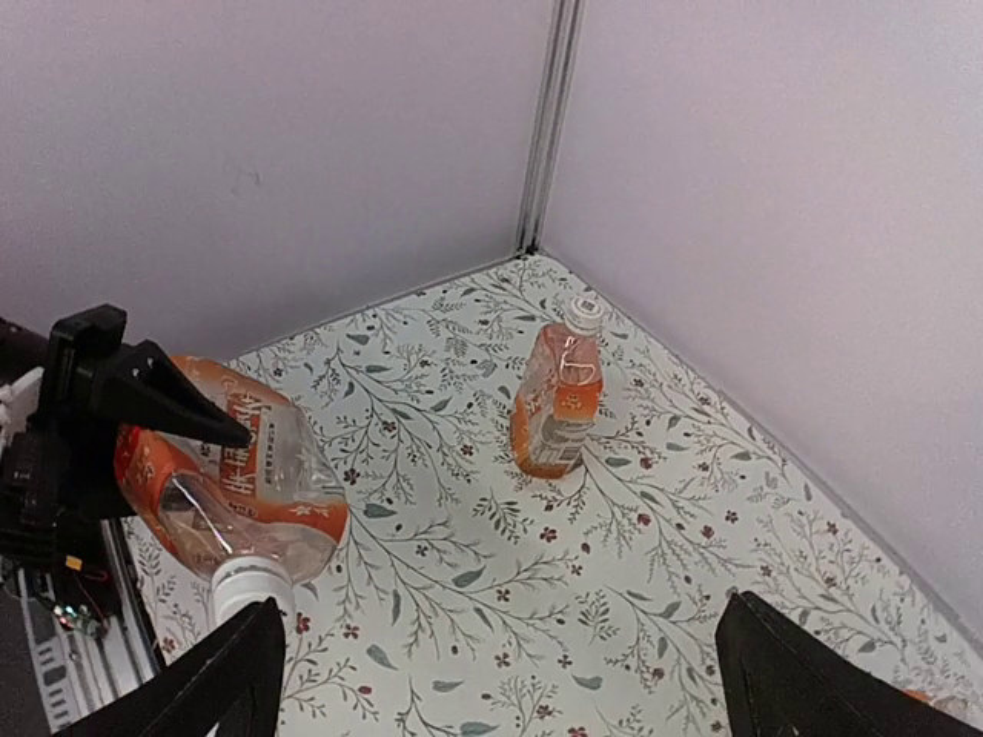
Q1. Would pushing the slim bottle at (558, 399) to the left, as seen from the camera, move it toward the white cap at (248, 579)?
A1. Yes.

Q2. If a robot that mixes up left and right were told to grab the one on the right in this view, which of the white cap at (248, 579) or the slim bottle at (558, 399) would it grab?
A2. The white cap.

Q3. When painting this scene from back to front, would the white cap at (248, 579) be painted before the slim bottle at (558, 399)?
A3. No.

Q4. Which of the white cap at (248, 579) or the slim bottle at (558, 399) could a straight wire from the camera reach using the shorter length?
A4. The white cap.

